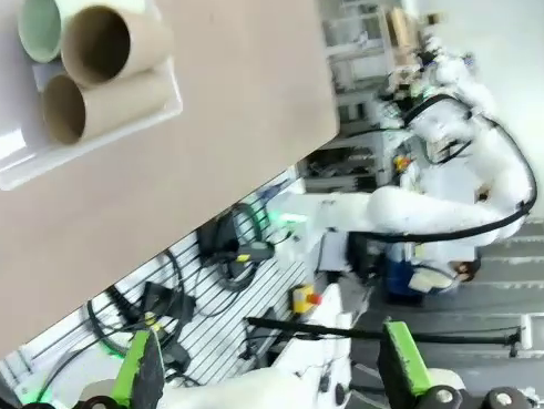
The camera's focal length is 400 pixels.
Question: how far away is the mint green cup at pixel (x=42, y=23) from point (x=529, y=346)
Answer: Straight line: 421.8 cm.

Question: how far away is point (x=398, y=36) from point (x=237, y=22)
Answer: Straight line: 179.3 cm.

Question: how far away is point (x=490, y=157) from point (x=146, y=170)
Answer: Straight line: 86.8 cm.

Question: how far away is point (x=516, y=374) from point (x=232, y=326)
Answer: Straight line: 332.8 cm.

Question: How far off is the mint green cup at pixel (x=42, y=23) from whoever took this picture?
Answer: Roughly 38.3 cm.

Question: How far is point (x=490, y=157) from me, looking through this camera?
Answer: It's roughly 96.6 cm from the lens.

